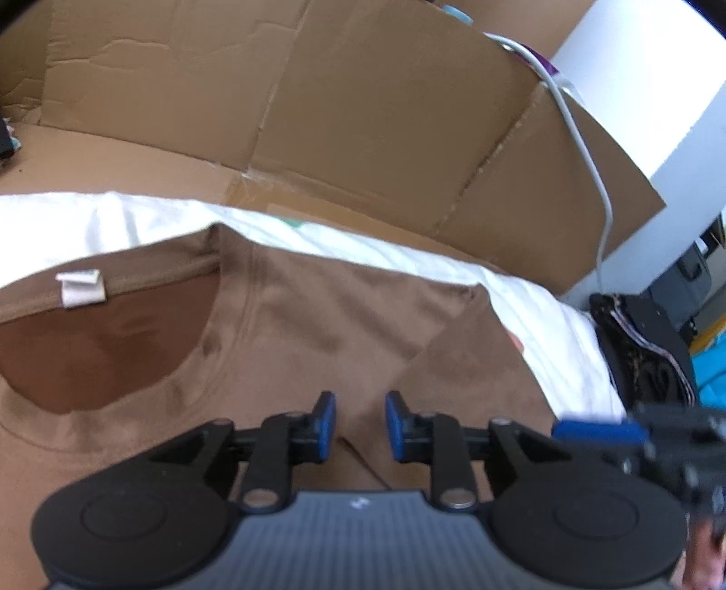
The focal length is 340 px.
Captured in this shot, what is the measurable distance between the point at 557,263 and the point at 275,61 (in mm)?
373

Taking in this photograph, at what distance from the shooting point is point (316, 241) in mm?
237

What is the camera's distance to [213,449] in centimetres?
7.7

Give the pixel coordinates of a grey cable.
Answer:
(577, 137)

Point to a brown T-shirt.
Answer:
(318, 327)

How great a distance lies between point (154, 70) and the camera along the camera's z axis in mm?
196

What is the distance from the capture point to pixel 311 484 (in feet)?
0.462

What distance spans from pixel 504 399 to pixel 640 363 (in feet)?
0.742

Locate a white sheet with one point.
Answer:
(536,313)

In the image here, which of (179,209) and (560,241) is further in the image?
(560,241)

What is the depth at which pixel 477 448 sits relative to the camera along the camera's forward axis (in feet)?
0.302

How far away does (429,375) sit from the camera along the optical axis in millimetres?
202

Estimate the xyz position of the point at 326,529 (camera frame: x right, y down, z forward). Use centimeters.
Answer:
(-0.6, 3.6, 5.1)

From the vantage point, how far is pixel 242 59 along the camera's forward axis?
20.3 centimetres

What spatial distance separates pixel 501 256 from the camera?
0.358m

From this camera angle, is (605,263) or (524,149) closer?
(524,149)

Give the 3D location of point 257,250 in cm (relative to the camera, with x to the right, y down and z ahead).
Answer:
(-5.5, -3.8, 17.5)

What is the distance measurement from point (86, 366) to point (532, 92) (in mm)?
365

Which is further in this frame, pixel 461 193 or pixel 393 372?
pixel 461 193

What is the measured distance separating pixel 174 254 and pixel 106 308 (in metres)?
0.048

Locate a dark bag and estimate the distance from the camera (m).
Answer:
(645, 354), 0.274 m
